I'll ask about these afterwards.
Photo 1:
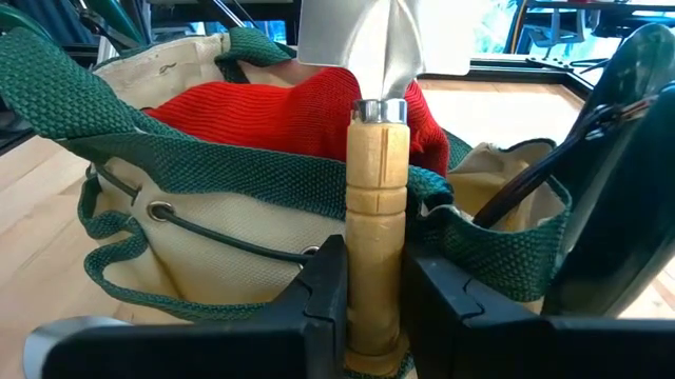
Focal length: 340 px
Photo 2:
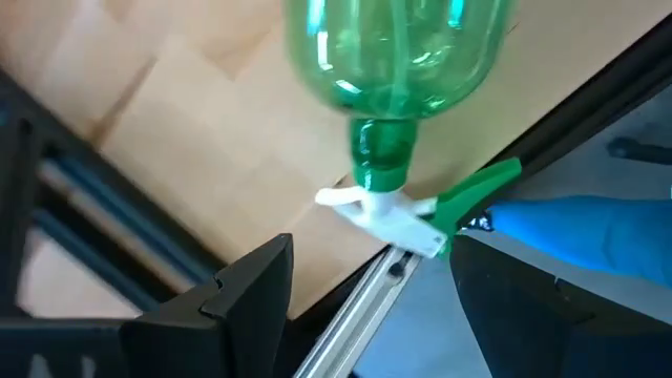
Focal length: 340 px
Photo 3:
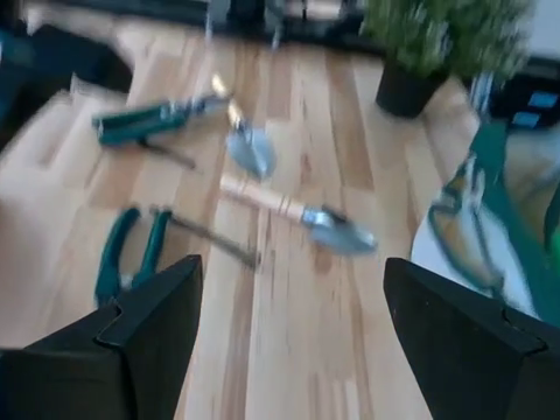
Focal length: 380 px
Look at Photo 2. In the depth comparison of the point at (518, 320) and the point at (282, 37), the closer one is the point at (518, 320).
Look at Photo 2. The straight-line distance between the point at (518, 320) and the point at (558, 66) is 158 mm.
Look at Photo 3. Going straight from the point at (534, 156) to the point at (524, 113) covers 484 mm.
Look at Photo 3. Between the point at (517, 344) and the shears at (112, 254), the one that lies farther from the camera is the shears at (112, 254).
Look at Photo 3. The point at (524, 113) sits 725 mm from the camera.
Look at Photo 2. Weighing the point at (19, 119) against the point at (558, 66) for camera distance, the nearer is the point at (558, 66).
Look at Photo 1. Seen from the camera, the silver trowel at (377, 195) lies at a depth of 88 mm.
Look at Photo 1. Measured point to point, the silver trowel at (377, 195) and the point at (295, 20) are 981 mm apart.
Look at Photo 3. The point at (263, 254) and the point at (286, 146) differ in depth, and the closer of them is the point at (263, 254).
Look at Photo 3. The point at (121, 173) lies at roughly 398 mm from the camera.
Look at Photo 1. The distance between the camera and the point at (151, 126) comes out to 120 mm.
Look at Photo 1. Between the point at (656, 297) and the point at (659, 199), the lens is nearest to the point at (659, 199).
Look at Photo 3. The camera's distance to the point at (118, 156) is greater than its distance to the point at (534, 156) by 84 mm.
